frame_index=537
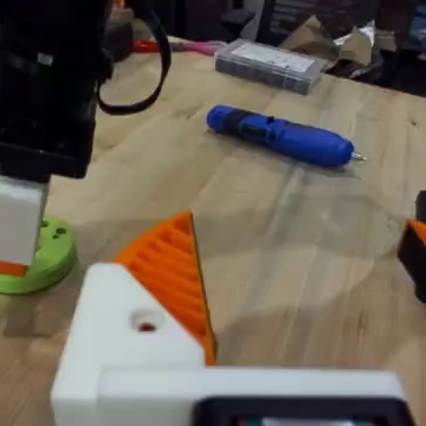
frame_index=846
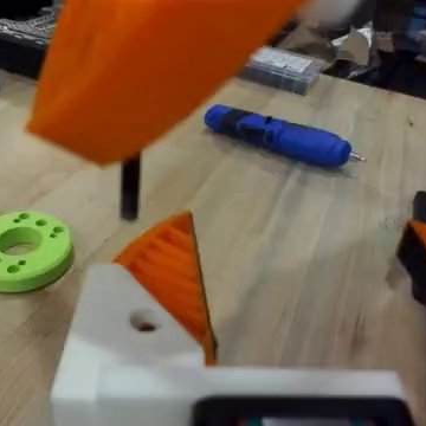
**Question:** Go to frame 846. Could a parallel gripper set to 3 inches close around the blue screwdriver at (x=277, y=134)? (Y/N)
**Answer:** Y.

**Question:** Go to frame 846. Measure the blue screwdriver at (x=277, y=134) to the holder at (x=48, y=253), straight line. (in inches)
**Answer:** Somewhere around 13.3 inches.

